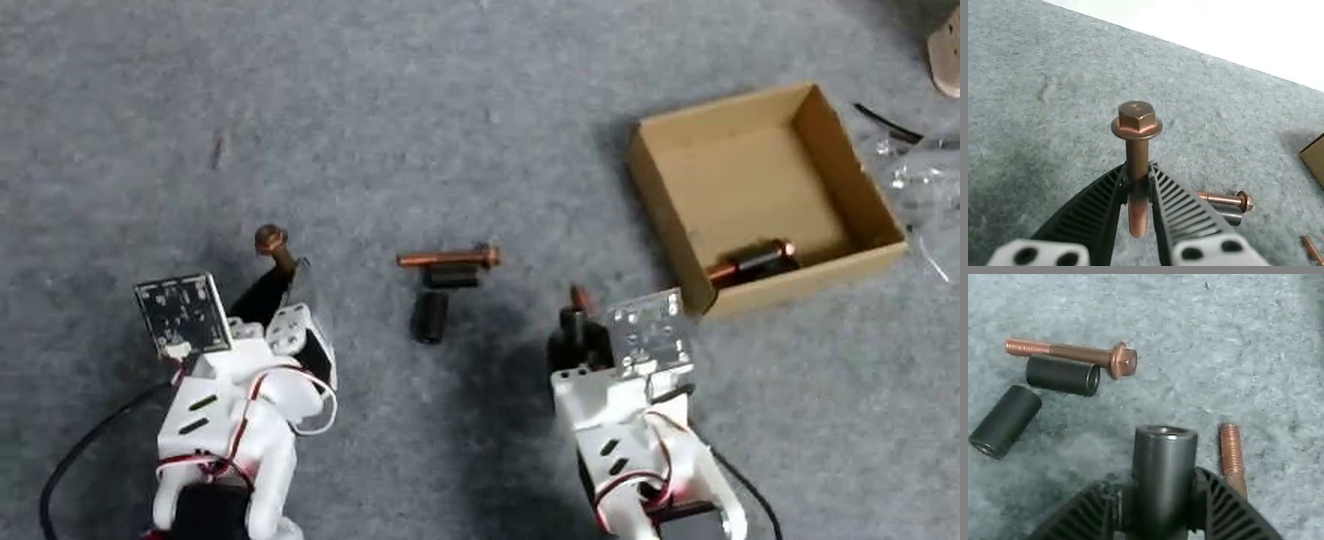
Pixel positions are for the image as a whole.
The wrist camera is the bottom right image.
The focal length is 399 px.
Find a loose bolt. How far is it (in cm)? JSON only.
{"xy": [1232, 457], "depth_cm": 18.7}
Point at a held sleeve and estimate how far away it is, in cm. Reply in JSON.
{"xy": [1164, 454], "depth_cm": 11.9}
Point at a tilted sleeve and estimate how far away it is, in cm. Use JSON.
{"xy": [1005, 420], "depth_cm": 18.9}
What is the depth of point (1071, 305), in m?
0.247
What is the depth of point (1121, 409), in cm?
20.6
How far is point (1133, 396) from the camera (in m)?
0.210
